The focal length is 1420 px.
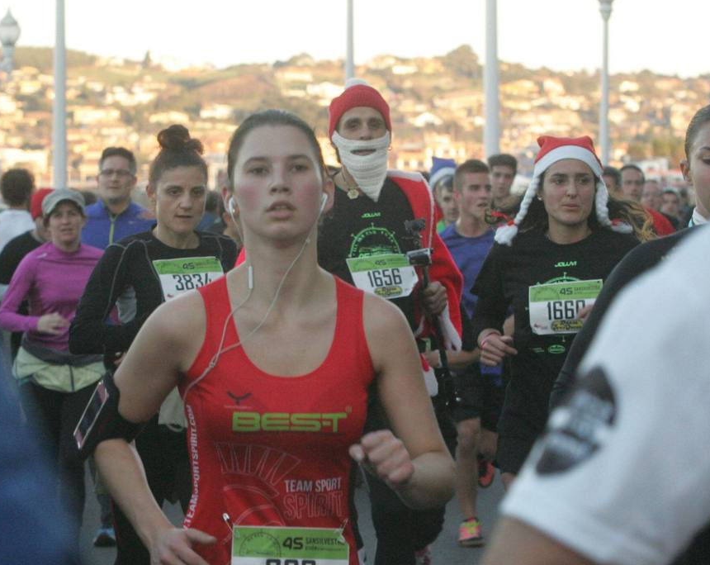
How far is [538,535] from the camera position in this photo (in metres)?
1.29

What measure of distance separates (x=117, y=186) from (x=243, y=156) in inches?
216

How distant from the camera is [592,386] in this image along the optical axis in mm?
1316

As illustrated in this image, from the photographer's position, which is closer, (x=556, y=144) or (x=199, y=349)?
(x=199, y=349)

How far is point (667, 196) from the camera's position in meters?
20.5

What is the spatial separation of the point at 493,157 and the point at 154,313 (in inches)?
378

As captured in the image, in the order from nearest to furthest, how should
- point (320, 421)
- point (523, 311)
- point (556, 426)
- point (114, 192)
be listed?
point (556, 426) < point (320, 421) < point (523, 311) < point (114, 192)

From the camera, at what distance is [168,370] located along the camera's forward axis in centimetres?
359

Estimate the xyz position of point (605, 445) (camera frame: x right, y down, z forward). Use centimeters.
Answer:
(22, 15, 126)

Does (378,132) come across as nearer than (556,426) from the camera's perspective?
No

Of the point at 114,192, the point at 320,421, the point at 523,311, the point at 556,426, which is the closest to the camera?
the point at 556,426

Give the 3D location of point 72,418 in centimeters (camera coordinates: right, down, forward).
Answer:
(-151, 73, 764)

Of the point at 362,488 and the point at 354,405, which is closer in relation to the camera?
the point at 354,405

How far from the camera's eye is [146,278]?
20.5ft

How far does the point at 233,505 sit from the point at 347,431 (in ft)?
1.12

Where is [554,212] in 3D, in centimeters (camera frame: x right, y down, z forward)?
(90, -32, 642)

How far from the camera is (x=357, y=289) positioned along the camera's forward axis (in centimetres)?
369

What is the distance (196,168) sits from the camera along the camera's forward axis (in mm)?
6648

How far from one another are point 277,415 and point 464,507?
488 cm

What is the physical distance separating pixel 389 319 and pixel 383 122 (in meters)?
3.03

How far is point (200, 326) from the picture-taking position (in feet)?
11.8

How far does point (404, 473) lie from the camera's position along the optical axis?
9.81 feet

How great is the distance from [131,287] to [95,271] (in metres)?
0.17
